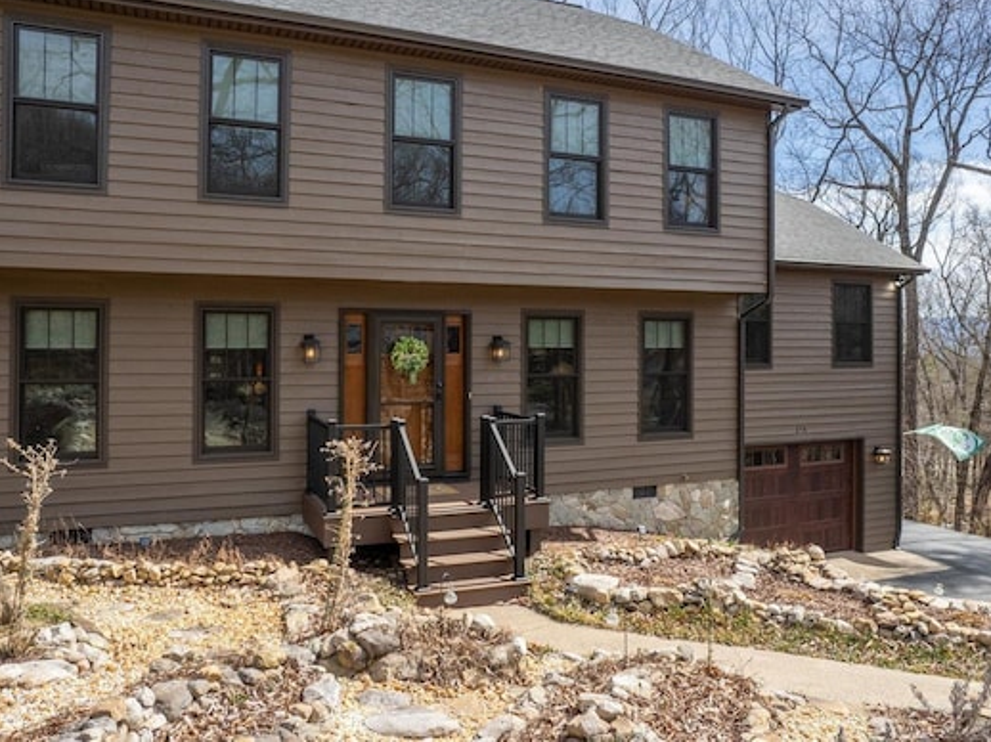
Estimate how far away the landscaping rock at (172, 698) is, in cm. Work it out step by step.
Edges: (174, 679), (174, 721)
Real span: about 21.8 cm
Span in the image = 721 - 679 = 42 px
Focal length: about 780 px
Depth = focal length * real span / span in the image = 780 * 21.8 / 42 = 404.9 cm
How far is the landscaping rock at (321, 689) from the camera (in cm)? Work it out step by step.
Edges: (302, 692), (341, 691)
Real span: about 21.9 cm
Span in the image = sqrt((341 - 302)^2 + (692 - 691)^2) = 39 px
Depth = focal length * real span / span in the image = 780 * 21.9 / 39 = 438.0 cm
